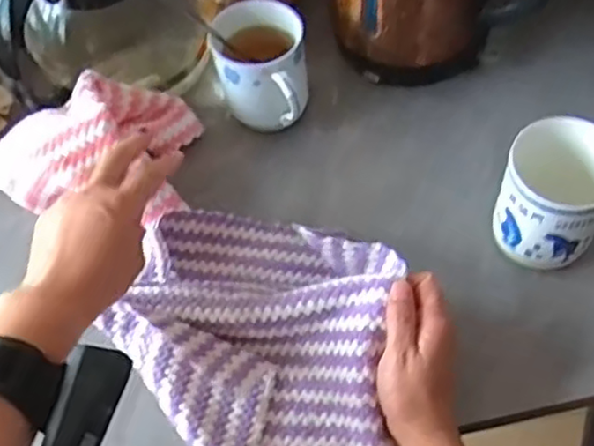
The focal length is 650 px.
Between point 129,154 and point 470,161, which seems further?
point 470,161

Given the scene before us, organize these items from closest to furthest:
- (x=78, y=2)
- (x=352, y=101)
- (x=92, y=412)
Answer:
(x=92, y=412), (x=78, y=2), (x=352, y=101)

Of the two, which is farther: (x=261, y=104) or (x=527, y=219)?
(x=261, y=104)

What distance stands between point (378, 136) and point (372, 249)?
174 mm

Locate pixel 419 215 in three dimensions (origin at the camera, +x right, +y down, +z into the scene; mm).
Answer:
(111, -6, 579)

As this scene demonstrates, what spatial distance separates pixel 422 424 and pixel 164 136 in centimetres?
35.0

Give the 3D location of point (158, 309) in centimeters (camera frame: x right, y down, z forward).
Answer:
(-10.8, 6.9, 51.8)

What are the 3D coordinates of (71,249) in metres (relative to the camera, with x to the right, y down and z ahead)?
(-0.149, 0.019, 0.452)

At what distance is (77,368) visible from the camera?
0.401 metres

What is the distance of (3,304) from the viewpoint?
43.2 cm

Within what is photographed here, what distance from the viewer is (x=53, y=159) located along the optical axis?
0.551 m

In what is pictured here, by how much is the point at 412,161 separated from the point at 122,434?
0.345 m

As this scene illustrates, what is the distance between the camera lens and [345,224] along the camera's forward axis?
1.897ft

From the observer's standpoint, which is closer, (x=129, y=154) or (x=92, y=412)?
(x=92, y=412)

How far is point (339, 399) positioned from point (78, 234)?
0.215 m

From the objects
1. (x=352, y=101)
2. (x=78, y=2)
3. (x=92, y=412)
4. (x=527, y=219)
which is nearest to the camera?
(x=92, y=412)

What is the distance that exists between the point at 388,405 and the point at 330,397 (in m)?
0.059

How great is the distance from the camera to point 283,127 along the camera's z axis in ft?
2.066

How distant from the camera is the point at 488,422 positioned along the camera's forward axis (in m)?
0.467

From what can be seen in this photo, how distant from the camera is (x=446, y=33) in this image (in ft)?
1.970

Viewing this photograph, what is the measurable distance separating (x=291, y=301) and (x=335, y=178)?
16.2cm

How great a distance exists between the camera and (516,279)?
53.4cm

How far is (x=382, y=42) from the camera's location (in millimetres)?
616
